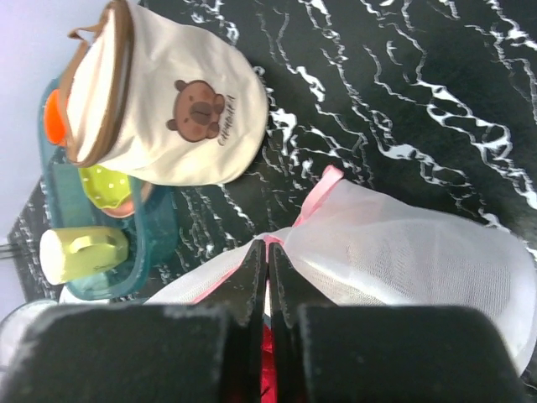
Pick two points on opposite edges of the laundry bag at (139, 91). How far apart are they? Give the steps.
Actual span ≈ 21.6 cm
Edge pixels: (63, 74), (266, 120)
Apparent span = sqrt((266 - 63)^2 + (120 - 74)^2) = 208 px
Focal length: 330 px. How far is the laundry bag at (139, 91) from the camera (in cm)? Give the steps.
Distance from the camera = focal length * actual span / apparent span = 330 * 21.6 / 208 = 34.3 cm
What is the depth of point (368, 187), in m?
0.34
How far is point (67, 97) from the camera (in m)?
0.32
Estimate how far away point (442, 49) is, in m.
0.30
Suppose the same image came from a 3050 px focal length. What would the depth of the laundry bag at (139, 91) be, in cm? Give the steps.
Distance from the camera = focal length * actual span / apparent span = 3050 * 21.6 / 208 = 316.7 cm
